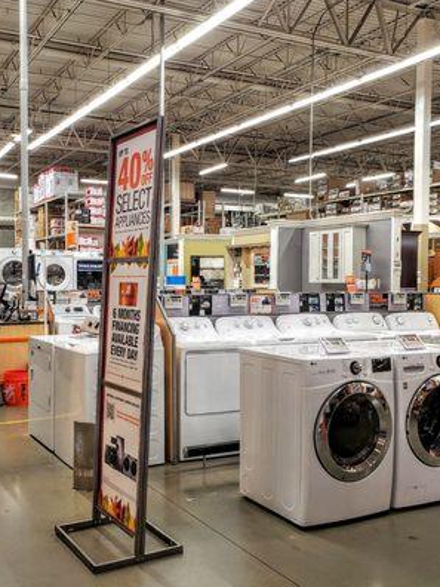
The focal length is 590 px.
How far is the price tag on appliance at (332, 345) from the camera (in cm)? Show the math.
Opposite edges: (321, 345), (347, 346)
True size ≈ 16.1 cm
Apparent size = √((347 − 321)² + (346 − 345)²) = 26 px
Distance = focal length × true size ÷ apparent size = 590 × 16.1 ÷ 26 = 365.3 cm
